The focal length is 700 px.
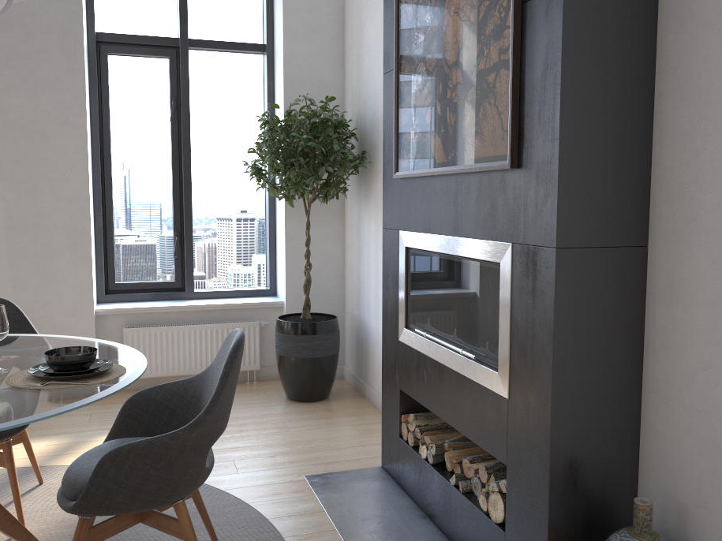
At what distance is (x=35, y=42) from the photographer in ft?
14.6

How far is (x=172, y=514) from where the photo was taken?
2979 mm

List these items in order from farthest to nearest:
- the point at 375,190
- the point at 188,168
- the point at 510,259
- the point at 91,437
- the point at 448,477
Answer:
the point at 188,168
the point at 375,190
the point at 91,437
the point at 448,477
the point at 510,259

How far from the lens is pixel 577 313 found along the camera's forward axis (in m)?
2.04

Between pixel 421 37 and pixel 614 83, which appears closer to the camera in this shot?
pixel 614 83

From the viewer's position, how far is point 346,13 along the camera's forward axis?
500 cm

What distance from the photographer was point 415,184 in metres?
3.00

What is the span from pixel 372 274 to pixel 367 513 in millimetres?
1886

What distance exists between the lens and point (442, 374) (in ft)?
9.14

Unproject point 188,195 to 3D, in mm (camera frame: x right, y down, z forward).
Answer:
(-1262, -547, 5151)

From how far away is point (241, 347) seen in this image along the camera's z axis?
2303 millimetres

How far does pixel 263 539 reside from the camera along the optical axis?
9.04 ft

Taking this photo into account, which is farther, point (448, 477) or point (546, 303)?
point (448, 477)

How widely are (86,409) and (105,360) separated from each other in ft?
7.78

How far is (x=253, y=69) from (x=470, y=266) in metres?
3.40

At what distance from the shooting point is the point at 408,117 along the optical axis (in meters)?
3.01

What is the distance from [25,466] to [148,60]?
2.96 m

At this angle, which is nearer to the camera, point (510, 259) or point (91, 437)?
point (510, 259)

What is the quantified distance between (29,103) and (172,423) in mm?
2857

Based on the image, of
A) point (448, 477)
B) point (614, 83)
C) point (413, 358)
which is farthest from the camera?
point (413, 358)

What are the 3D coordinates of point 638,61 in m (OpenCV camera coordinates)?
(0.81, -0.61, 2.02)

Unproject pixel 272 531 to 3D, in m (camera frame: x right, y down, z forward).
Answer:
(-0.36, 1.05, 2.83)

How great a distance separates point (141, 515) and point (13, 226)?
2.83 metres
